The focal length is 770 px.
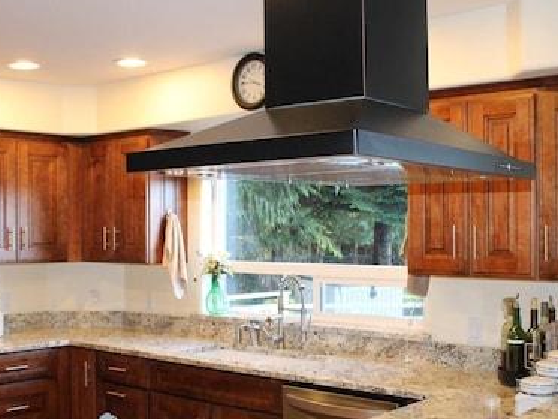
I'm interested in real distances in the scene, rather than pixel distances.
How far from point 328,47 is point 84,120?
3512 mm

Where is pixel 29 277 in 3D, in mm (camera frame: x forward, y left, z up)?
(5204, 1722, -469)

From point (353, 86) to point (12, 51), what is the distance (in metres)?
2.85

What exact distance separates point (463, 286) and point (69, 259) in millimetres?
2598

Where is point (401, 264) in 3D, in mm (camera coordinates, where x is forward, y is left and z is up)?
(4159, -658, -295)

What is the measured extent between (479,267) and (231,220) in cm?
204

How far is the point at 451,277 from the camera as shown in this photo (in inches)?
139

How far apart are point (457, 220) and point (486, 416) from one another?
995mm

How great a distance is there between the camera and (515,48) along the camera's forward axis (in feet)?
10.7

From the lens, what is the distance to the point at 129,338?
4739 mm

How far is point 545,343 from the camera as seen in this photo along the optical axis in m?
3.06

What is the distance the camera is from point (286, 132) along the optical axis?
5.39ft

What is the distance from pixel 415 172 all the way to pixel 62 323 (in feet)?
12.6

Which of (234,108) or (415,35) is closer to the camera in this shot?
(415,35)

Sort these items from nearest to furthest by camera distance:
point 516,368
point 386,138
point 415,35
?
point 386,138 < point 415,35 < point 516,368

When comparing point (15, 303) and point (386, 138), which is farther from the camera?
point (15, 303)

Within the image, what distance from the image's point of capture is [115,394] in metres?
4.44

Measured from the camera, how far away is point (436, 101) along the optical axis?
349 centimetres

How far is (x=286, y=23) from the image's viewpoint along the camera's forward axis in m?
1.91

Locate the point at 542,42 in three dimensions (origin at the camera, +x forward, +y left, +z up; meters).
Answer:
(3.15, -1.05, 0.66)

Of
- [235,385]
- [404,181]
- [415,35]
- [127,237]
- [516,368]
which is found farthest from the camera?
[127,237]

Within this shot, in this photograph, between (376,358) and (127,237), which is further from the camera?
(127,237)

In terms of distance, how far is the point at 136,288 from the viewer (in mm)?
5301
